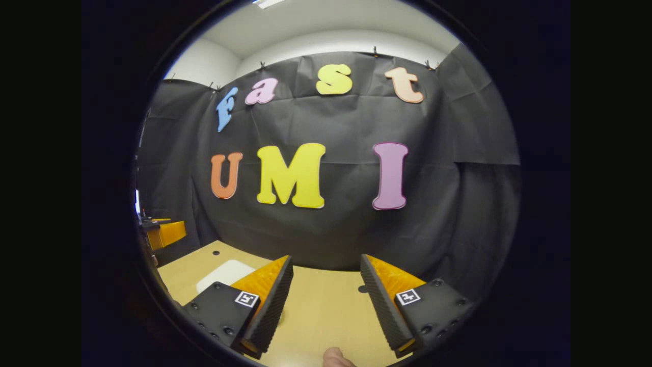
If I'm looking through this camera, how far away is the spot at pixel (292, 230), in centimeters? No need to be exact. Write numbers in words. sixty-nine centimetres
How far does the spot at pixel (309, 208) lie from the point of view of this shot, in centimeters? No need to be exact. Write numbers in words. sixty-seven centimetres
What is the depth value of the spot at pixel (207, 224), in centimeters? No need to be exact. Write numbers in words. eighty-one centimetres
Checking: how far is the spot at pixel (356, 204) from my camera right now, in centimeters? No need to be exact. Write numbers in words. sixty-three centimetres
